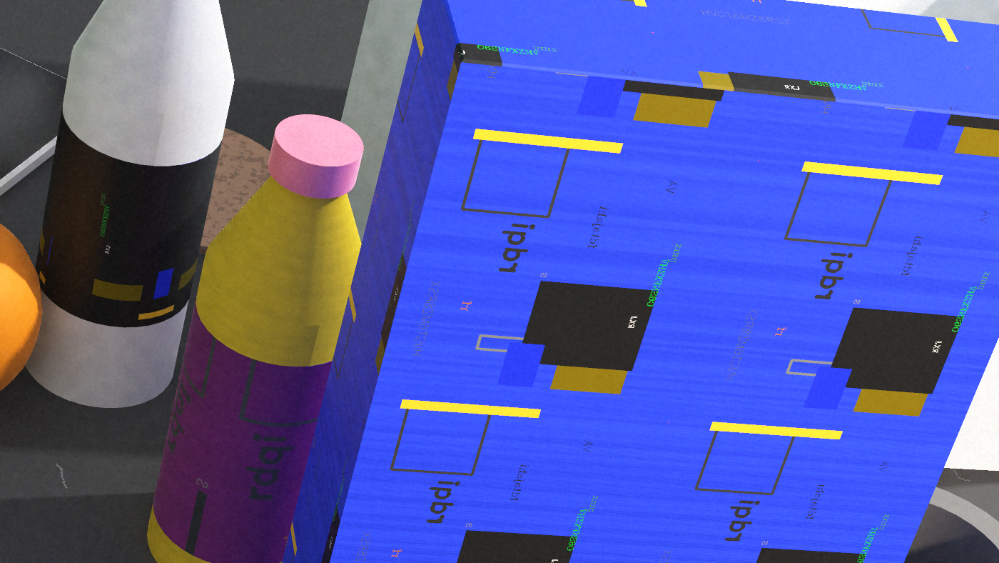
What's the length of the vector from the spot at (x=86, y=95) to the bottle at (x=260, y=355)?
5.1 inches
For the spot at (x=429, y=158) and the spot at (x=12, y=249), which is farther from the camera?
the spot at (x=12, y=249)
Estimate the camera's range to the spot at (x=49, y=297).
42.0 inches
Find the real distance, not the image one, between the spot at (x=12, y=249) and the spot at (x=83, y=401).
3.0 inches
